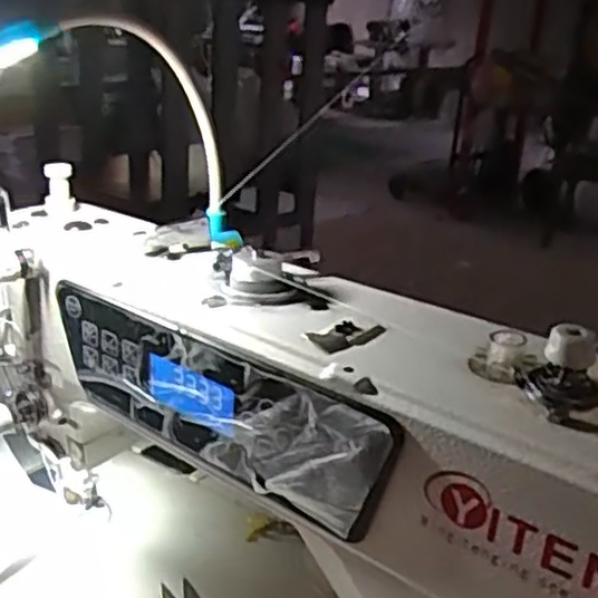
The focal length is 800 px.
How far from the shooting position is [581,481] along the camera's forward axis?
10.65 inches

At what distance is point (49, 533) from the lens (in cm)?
55.2

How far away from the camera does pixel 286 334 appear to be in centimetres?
35.1

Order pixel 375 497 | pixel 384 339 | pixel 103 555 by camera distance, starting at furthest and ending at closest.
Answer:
pixel 103 555
pixel 384 339
pixel 375 497

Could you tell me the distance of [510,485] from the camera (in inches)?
11.21

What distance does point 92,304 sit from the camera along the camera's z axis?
0.411 meters

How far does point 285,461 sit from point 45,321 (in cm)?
18.2

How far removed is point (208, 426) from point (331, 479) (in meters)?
0.075

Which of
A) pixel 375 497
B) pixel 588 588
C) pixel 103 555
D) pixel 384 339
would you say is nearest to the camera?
pixel 588 588

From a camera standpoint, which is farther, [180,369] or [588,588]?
[180,369]

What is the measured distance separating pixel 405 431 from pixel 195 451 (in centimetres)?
12.0

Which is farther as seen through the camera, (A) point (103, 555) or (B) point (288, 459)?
(A) point (103, 555)

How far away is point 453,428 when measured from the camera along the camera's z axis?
0.295m

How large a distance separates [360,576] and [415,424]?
0.086 metres

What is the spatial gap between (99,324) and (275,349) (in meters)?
0.112

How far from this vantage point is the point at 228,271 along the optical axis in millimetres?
400

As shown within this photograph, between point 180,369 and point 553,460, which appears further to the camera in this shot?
point 180,369

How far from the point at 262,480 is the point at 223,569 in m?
0.204

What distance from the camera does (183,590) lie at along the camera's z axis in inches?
20.12

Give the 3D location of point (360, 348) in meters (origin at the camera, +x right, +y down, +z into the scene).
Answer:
(0.026, 0.021, 0.342)

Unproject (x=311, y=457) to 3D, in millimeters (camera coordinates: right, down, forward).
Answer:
(5, 66, 332)

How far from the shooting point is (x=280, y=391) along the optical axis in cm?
33.8

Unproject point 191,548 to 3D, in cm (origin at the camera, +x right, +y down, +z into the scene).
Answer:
(-7.4, 17.1, 54.3)
